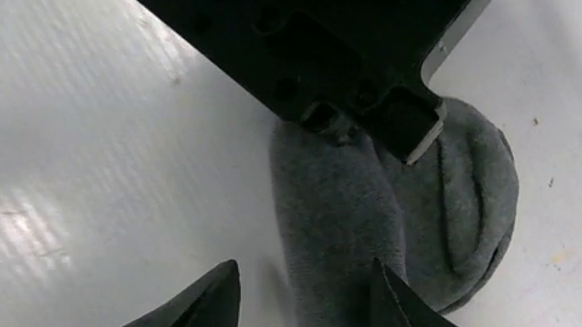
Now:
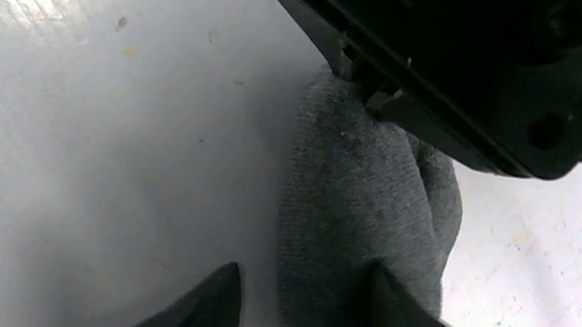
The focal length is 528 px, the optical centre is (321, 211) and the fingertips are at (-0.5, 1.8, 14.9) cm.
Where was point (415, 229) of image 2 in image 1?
[391, 223]
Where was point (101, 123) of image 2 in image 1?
[158, 154]
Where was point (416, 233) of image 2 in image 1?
[393, 227]
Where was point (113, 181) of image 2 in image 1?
[165, 197]
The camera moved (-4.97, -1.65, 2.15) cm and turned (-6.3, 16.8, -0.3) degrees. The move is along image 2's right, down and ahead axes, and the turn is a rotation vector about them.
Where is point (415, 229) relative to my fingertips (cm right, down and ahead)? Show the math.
In image 1: (391, 223)
Lens distortion: small
Corrected for the turn = (391, 223) rotated by (6.3, -16.8, 0.3) degrees = (235, 164)
Disparity in x = 235 − 415 = -180 px
Pixels from centre = 235 − 321 = -86 px
Depth = (focal length × move right − pixels from centre × move ahead) ÷ disparity = (528 × (-4.97) − (-86) × 2.15) ÷ (-180) = (-2624.16 − (-184.9)) ÷ (-180) = -2439.26 ÷ (-180) = 13.6 cm
Right of the camera = (x − centre x) × depth ÷ focal length = (415 − 321) × 13.6 ÷ 528 = 2.4 cm
Down from the camera = (y − centre y) × depth ÷ focal length = (229 − 211) × 13.6 ÷ 528 = 0.5 cm
Offset = (right, down, depth) − fingertips = (2.4, 0.5, 13.6) − (-0.5, 1.8, 14.9) = (2.9, -1.3, -1.3) cm
Would the fingertips close on that exact spot? no
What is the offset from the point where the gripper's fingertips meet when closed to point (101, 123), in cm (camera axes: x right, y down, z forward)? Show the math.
In image 1: (158, 154)
Lens distortion: small
Corrected for the turn = (158, 154) rotated by (6.3, -16.8, 0.3) degrees = (-40, 79)
Disparity in x = -40 − 101 = -141 px
Pixels from centre = -40 − 321 = -361 px
Depth = (focal length × move right − pixels from centre × move ahead) ÷ disparity = (528 × (-4.97) − (-361) × 2.15) ÷ (-141) = (-2624.16 − (-776.15)) ÷ (-141) = -1848.01 ÷ (-141) = 13.1 cm
Right of the camera = (x − centre x) × depth ÷ focal length = (101 − 321) × 13.1 ÷ 528 = -5.5 cm
Down from the camera = (y − centre y) × depth ÷ focal length = (123 − 211) × 13.1 ÷ 528 = -2.2 cm
Offset = (right, down, depth) − fingertips = (-5.5, -2.2, 13.1) − (-0.5, 1.8, 14.9) = (-5.0, -4.0, -1.8) cm
Would the fingertips close on that exact spot? no
